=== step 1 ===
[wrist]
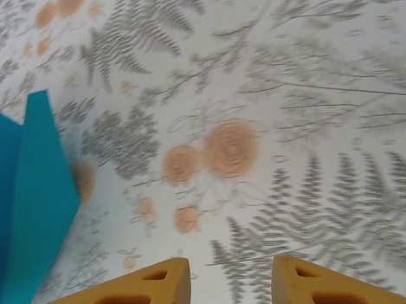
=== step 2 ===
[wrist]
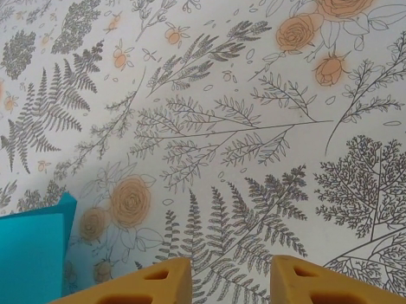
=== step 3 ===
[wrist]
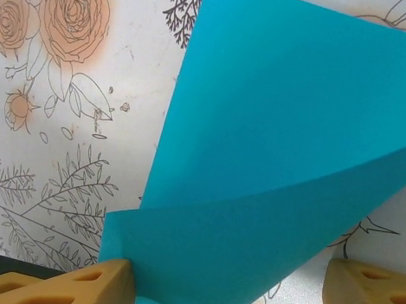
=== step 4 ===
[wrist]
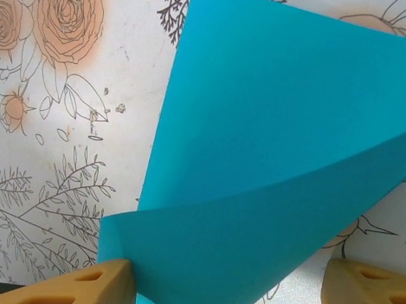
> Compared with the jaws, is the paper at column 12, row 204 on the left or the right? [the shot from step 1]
left
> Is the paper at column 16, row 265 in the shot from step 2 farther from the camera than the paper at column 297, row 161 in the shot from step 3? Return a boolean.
true
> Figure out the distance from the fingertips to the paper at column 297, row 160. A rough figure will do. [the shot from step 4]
0.04 meters
